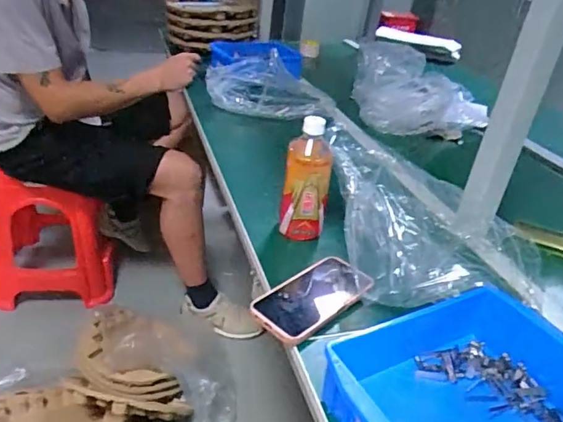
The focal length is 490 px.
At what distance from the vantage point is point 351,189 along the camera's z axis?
697mm

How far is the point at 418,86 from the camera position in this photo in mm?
1235

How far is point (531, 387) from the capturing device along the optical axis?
1.729ft

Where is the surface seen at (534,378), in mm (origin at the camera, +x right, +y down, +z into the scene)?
(273, 181, 534)

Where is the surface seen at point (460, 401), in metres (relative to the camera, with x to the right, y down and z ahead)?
(0.186, 0.198, 0.512)

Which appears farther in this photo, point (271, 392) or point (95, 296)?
point (95, 296)

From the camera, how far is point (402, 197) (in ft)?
2.462

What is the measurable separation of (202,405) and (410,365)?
77.7 cm

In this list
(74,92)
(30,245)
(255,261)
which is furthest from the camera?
(30,245)

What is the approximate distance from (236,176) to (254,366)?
1.816 ft

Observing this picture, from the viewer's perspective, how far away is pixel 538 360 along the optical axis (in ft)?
1.751

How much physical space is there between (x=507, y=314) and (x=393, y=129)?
653 mm

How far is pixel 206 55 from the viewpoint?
145.5 cm

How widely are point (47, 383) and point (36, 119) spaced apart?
2.108ft

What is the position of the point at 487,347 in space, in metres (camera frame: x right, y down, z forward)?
(0.235, 0.156, 0.563)

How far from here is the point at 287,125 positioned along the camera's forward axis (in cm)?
114.9

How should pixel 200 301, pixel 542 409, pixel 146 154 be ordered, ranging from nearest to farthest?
pixel 542 409 → pixel 146 154 → pixel 200 301

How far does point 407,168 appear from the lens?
0.750 metres

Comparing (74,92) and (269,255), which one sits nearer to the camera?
(269,255)

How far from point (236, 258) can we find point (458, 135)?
0.857 m

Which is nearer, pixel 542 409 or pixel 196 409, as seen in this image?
pixel 542 409

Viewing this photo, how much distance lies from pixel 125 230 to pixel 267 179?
1.832 feet

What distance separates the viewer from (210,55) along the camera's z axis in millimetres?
1443
